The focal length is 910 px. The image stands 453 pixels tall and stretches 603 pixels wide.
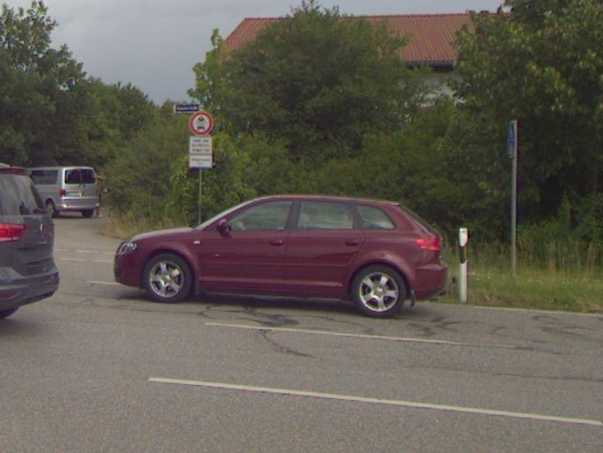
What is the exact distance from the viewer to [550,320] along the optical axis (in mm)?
11558

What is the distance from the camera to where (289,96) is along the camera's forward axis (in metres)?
31.1

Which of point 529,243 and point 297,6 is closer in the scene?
point 529,243

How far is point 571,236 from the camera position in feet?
70.2

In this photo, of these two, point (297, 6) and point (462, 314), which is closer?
point (462, 314)

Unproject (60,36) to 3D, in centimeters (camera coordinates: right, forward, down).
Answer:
(-1088, 4046, -834)

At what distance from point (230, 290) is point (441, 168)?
15.5 metres

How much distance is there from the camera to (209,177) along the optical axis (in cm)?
2354

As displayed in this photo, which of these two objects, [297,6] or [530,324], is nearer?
[530,324]

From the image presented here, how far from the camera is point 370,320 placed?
1065 cm

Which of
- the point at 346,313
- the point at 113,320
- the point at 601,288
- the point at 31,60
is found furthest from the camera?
the point at 31,60

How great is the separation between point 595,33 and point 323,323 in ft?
43.6

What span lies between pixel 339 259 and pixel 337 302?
2.17ft

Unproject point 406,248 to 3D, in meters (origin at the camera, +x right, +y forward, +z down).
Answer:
(1.17, 11.48, 0.24)

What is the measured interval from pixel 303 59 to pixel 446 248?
59.5 ft

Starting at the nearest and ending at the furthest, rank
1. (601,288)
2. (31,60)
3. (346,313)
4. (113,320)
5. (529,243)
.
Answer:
1. (113,320)
2. (346,313)
3. (601,288)
4. (529,243)
5. (31,60)

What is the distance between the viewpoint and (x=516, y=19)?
22.0 meters

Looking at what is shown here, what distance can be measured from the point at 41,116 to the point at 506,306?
99.2 feet

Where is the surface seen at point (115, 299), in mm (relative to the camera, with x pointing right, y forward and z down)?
(-2197, 10824, 863)

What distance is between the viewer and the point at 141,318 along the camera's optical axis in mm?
9630

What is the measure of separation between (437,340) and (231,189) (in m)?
13.9

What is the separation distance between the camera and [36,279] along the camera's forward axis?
8.20m

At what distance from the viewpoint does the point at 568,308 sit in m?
12.9
